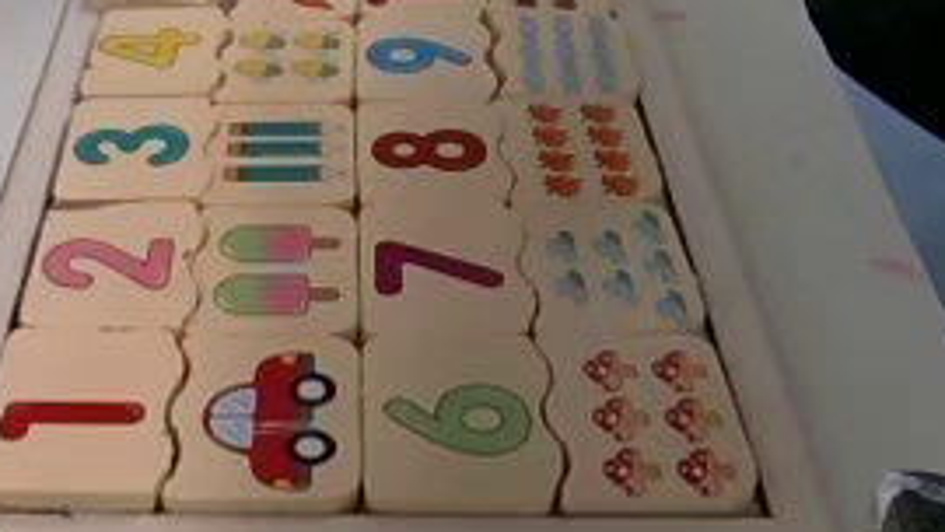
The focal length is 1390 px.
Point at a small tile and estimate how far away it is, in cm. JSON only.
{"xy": [267, 418], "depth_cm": 20.9}
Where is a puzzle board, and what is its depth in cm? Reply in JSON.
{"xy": [358, 281], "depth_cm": 23.4}
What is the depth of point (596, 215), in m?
0.246
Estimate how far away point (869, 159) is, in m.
0.269
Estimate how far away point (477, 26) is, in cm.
29.8
